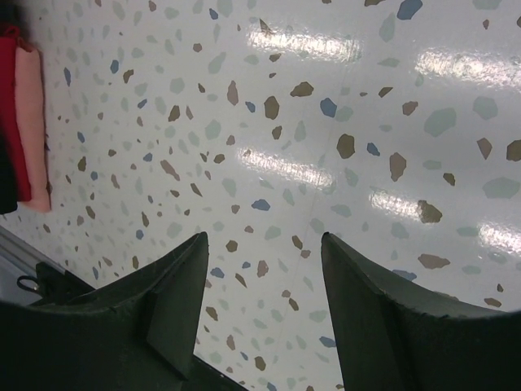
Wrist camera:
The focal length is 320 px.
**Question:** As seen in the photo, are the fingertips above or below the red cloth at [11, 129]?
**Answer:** The fingertips appear below the red cloth at [11, 129] in the photo.

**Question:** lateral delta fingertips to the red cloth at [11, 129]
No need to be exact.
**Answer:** Measured sideways from the fingers, the position of the red cloth at [11, 129] is 33 centimetres left.

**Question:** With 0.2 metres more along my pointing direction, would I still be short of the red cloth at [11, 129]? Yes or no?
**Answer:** Yes

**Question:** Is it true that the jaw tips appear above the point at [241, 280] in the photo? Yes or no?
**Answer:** Yes.

